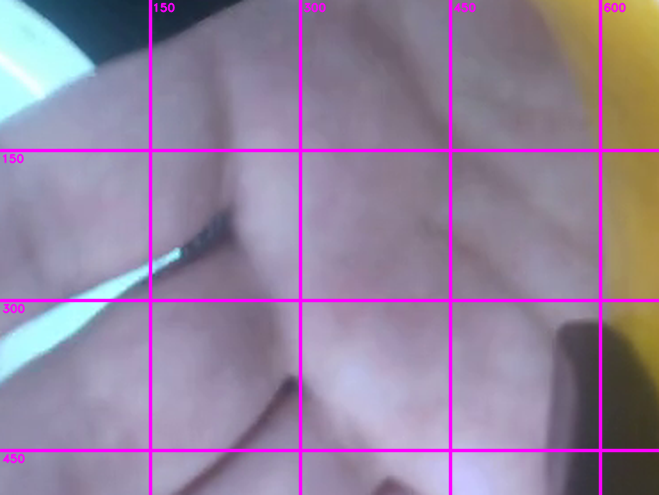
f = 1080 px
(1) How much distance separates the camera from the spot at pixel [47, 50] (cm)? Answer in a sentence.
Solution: The z-distance from the camera to the spot at pixel [47, 50] is 26.8 cm.
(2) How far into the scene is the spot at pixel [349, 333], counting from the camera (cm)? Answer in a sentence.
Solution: The range from the camera to the spot at pixel [349, 333] is 11.7 cm.
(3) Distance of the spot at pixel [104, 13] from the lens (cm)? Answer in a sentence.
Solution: Measured from the camera, the spot at pixel [104, 13] is 28.6 cm away.
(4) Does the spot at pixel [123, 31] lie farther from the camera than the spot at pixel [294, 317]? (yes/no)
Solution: Yes
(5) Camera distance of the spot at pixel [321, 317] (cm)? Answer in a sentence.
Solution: The spot at pixel [321, 317] lies at roughly 11.9 cm from the camera.
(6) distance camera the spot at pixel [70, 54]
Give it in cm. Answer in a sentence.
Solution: The camera is separated from the spot at pixel [70, 54] by 26.9 cm.
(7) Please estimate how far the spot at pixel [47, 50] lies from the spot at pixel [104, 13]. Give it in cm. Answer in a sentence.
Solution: Going straight from the spot at pixel [47, 50] to the spot at pixel [104, 13] covers 2.5 cm.
